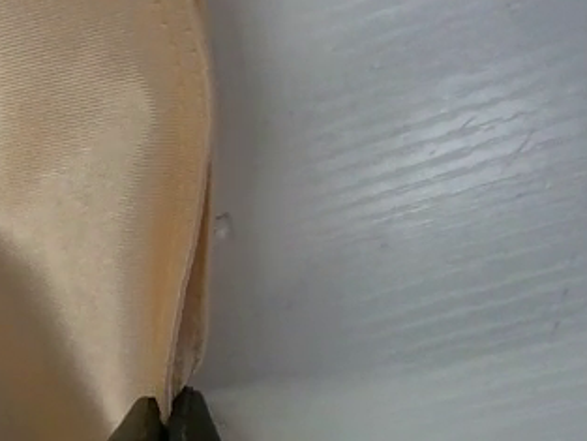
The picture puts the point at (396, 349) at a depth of 6.0 inches.
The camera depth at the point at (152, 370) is 5.7 inches.
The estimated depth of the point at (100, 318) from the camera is 5.6 inches.
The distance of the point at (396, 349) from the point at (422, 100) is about 2.0 inches.
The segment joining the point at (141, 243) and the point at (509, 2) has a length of 2.9 inches.
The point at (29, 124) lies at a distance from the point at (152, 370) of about 2.1 inches.
